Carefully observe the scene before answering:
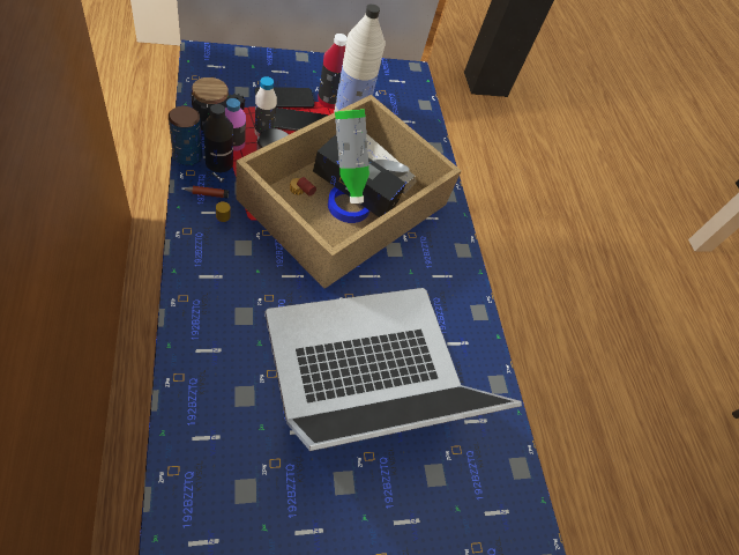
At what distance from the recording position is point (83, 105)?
146.7cm

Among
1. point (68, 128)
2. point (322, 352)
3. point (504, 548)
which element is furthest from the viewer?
point (68, 128)

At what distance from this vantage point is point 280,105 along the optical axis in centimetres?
147.2

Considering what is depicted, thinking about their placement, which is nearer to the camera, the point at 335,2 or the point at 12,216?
the point at 12,216

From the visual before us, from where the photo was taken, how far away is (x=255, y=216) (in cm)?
126.1

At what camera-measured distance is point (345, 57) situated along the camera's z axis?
134.0cm

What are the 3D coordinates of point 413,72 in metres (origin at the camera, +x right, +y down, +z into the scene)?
(0.130, -0.600, 1.674)

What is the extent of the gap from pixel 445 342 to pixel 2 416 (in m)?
0.80

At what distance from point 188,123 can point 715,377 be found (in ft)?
7.09

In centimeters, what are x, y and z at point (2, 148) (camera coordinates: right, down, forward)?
(-61.3, -21.5, 95.7)

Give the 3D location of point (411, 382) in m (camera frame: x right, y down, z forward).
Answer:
(0.082, 0.203, 1.109)

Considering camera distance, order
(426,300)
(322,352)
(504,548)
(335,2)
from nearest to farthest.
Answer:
(504,548) < (322,352) < (426,300) < (335,2)

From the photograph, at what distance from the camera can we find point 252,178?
117.8cm

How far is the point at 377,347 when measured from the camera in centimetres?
113.6

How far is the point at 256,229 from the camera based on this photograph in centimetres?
125.4

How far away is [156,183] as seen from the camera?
2.26 meters

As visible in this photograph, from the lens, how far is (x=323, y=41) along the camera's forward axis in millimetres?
1714

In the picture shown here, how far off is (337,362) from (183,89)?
83.5cm

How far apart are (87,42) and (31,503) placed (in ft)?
3.70

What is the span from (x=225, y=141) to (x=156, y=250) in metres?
0.98

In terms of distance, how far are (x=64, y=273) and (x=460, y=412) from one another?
0.95 m

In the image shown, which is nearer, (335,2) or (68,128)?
(68,128)
